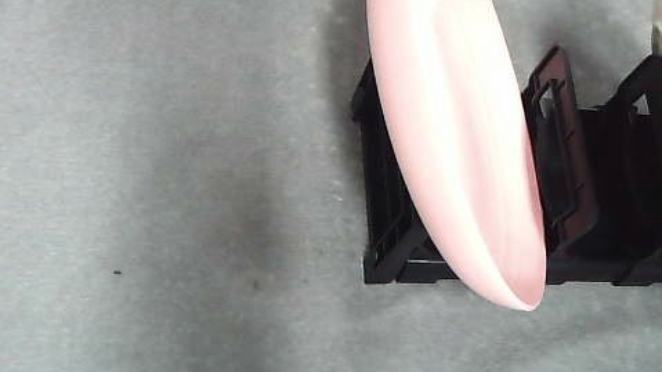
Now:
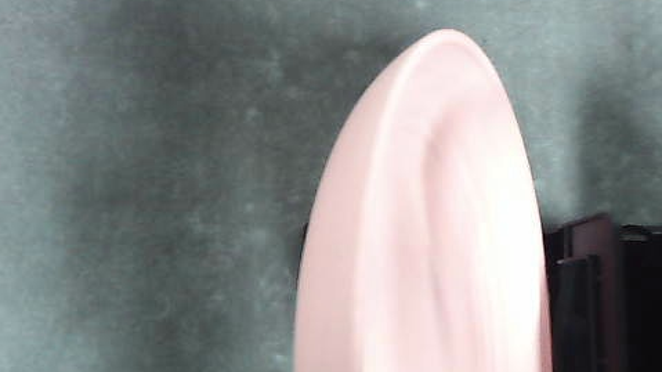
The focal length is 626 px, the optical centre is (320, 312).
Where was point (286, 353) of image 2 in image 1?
[342, 180]
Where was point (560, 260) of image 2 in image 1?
[535, 108]
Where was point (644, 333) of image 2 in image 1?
[605, 169]
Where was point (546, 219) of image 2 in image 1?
[525, 107]
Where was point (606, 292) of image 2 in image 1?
[566, 103]
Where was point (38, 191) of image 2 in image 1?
[173, 67]
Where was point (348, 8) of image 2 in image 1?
out of view
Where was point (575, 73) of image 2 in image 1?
[535, 19]
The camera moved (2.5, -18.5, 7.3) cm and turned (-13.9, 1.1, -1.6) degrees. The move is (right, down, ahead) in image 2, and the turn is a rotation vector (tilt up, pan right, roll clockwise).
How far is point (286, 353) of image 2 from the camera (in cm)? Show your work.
Same point in image 1: (342, 180)
Lens distortion: small
Without the rotation = (342, 180) rotated by (13.9, -1.1, 1.6) degrees = (338, 10)
Shift in y = 10 − 353 = -343 px
Pixels from centre = 10 − 312 = -302 px
Depth = (focal length × move down − pixels from centre × move ahead) ÷ shift = (626 × (-18.5) − (-302) × 7.3) ÷ (-343) = (-11581 − (-2204.6)) ÷ (-343) = -9376.4 ÷ (-343) = 27.3 cm
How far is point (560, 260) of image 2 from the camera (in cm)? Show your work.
Same point in image 1: (535, 108)
Lens distortion: small
Without the rotation = (535, 108) rotated by (13.9, -1.1, 1.6) degrees = (555, -69)
Shift in y = -69 − 260 = -329 px
Pixels from centre = -69 − 312 = -381 px
Depth = (focal length × move down − pixels from centre × move ahead) ÷ shift = (626 × (-18.5) − (-381) × 7.3) ÷ (-329) = (-11581 − (-2781.3)) ÷ (-329) = -8799.7 ÷ (-329) = 26.7 cm
